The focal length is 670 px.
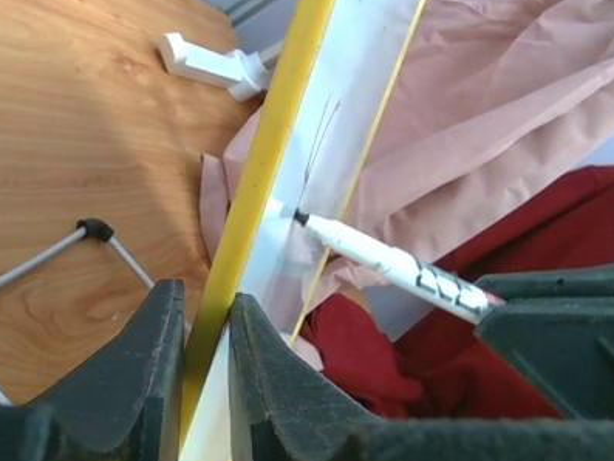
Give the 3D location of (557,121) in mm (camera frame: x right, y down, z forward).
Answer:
(183, -82, 527)

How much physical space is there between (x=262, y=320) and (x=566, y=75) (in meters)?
0.493

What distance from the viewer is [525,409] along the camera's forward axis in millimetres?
659

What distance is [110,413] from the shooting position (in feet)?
0.247

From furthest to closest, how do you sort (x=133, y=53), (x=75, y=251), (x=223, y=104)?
(x=223, y=104) → (x=133, y=53) → (x=75, y=251)

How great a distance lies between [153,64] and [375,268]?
0.453 m

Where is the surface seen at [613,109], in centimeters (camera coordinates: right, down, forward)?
(22.2, -9.0, 52.4)

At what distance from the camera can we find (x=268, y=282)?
169mm

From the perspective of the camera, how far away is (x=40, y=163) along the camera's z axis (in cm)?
37.5

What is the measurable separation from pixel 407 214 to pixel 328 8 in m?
0.444

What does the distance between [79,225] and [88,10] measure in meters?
0.231

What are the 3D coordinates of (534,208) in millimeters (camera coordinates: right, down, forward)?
(262, -27, 828)

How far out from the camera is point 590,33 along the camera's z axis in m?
0.555

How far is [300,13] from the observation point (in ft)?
0.383

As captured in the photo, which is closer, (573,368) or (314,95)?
(314,95)

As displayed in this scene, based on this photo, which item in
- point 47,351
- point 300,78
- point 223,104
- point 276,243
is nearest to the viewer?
point 300,78

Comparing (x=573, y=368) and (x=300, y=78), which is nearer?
(x=300, y=78)

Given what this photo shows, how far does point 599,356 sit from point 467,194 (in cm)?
33.4

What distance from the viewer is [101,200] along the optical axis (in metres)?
0.418

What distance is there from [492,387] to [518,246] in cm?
21.5

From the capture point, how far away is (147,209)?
46.7cm

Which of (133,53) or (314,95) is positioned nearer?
(314,95)

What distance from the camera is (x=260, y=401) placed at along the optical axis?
84mm
